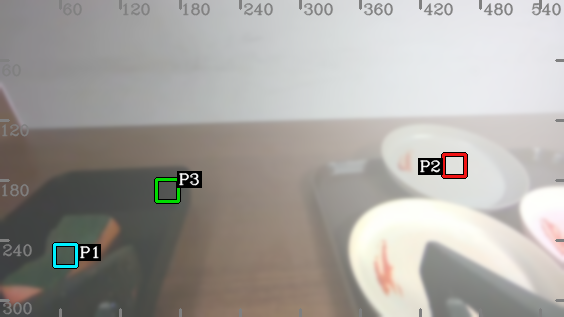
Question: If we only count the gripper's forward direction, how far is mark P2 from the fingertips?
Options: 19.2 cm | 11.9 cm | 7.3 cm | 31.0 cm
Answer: 31.0 cm

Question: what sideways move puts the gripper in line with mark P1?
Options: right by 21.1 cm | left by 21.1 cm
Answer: left by 21.1 cm

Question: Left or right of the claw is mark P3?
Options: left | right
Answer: left

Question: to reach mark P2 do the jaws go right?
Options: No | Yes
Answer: Yes

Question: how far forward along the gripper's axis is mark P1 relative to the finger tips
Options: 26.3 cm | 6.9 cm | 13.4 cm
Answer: 13.4 cm

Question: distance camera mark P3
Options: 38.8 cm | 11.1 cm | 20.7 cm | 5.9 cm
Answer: 38.8 cm

